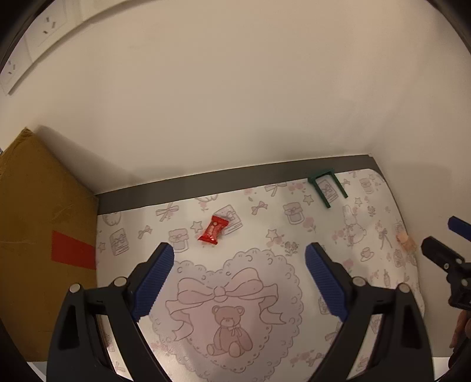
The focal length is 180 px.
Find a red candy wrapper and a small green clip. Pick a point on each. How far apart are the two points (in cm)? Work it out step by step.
Red candy wrapper: pixel (218, 223), depth: about 26.4 cm
Small green clip: pixel (311, 179), depth: about 29.9 cm
Offset across the image: about 17.4 cm
Depth offset = 29.9 - 26.4 = 3.5 cm
Straight-line distance = sqrt(offset across the image^2 + depth offset^2) = sqrt(17.4^2 + 3.5^2) = 17.7 cm
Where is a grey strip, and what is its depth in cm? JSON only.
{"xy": [224, 181], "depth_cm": 30.5}
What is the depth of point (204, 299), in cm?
22.1
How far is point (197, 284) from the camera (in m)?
0.231
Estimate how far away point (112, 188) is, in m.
0.284
